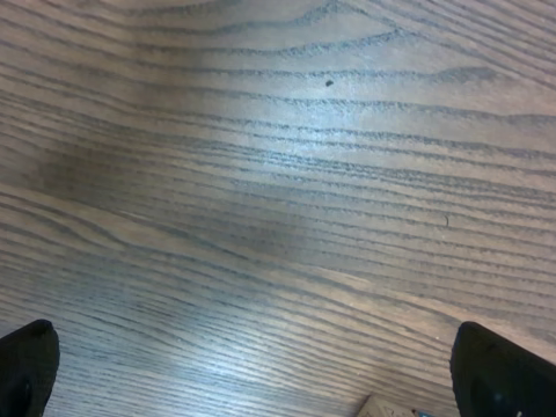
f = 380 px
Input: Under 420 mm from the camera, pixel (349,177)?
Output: yes
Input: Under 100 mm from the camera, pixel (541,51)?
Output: no
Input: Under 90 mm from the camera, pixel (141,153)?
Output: no
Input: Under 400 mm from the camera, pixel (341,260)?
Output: yes
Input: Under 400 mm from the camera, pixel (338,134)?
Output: yes
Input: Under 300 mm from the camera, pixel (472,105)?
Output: yes
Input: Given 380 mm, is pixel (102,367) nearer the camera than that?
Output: yes
